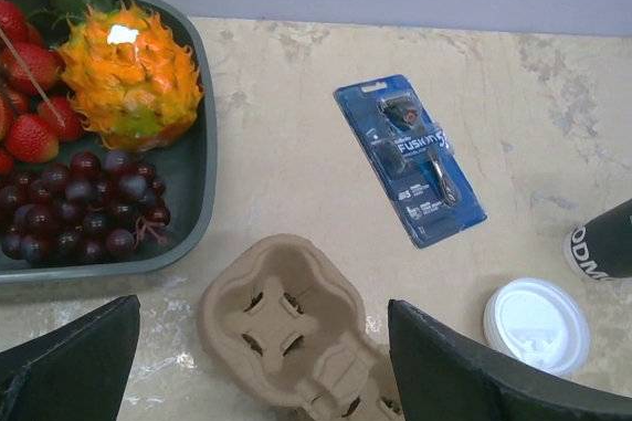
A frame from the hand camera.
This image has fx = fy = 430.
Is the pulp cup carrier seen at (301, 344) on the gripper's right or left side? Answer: Right.
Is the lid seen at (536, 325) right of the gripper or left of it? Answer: Right.
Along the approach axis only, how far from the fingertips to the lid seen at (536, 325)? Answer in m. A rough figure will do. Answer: 0.13 m.
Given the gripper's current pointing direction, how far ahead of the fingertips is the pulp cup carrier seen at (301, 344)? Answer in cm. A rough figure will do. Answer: 8 cm.
